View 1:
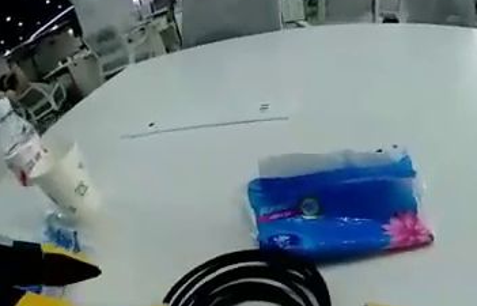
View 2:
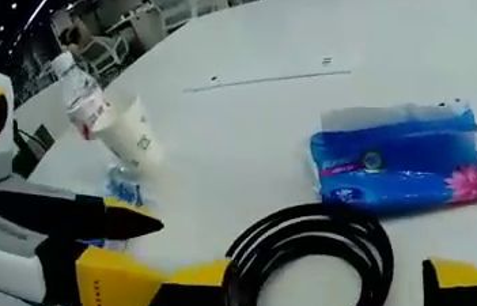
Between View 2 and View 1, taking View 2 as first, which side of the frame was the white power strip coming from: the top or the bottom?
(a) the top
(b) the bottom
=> (a)
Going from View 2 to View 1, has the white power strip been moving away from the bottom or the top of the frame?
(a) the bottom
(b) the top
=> (b)
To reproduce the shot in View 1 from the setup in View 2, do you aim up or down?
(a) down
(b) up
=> (b)
